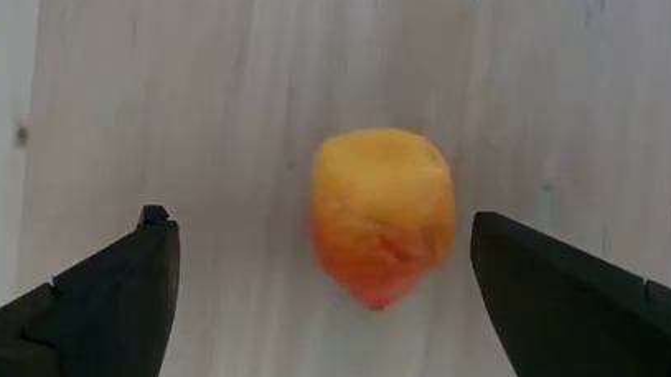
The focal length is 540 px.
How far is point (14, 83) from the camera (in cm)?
11.7
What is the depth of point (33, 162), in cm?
11.8
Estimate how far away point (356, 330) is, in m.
0.116
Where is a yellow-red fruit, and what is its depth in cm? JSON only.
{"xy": [381, 196], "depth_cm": 8.8}
